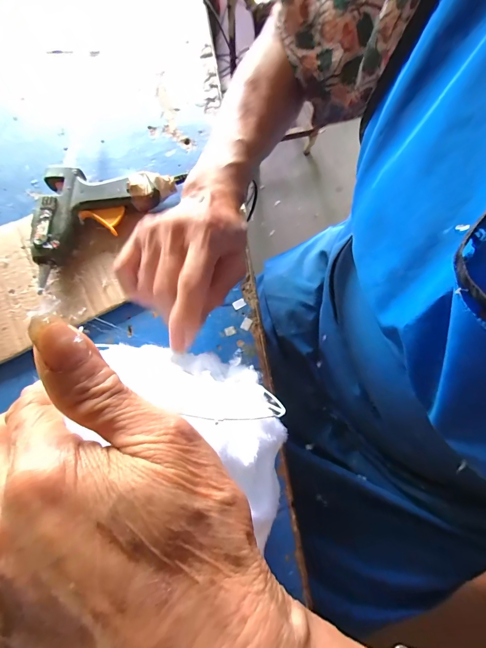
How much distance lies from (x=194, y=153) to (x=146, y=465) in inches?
14.39

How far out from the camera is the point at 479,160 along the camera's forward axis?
14.1cm

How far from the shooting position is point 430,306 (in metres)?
0.160

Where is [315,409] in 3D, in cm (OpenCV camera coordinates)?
(8.3, 9.8, 33.3)

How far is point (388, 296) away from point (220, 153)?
185mm

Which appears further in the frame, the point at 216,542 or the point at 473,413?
the point at 473,413

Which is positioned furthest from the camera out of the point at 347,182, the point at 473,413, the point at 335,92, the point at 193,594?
the point at 347,182

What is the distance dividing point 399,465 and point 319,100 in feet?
1.181

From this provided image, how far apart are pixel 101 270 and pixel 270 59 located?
24.9 centimetres

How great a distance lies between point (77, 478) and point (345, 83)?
307 mm

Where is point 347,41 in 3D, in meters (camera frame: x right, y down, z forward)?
(0.078, -0.211, 0.216)

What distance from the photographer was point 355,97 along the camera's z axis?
9.12 inches

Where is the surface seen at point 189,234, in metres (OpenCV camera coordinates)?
(-0.032, -0.054, 0.177)

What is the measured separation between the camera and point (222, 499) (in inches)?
3.66

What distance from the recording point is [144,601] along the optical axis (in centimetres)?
7.6

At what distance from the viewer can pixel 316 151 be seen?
113.5 centimetres

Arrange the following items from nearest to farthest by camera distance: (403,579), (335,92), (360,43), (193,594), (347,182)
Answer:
(193,594)
(360,43)
(335,92)
(403,579)
(347,182)

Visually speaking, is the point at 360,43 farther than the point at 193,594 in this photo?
Yes

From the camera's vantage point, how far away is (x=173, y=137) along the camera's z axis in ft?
1.179

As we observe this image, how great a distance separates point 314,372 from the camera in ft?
1.092

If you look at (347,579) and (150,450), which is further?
(347,579)

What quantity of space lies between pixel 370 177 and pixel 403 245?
62 mm

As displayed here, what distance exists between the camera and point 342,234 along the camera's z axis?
14.73 inches
